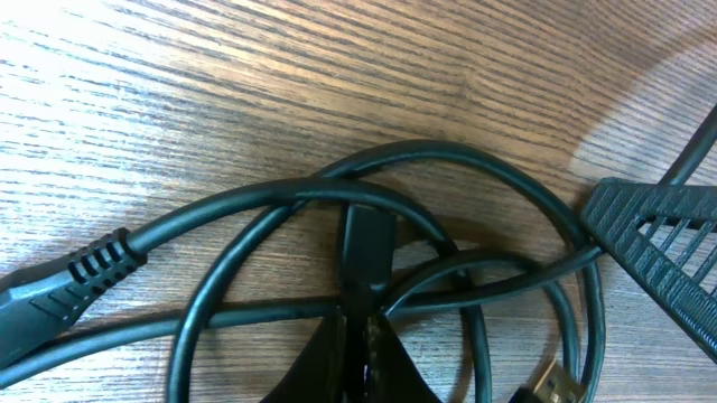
which direction should the robot hand go, and how much, to face the plug located at x=50, y=290 straight on
Report lengths in centimeters. Answer in a sentence.
=> The offset is 6.4 cm left and 2.2 cm up.
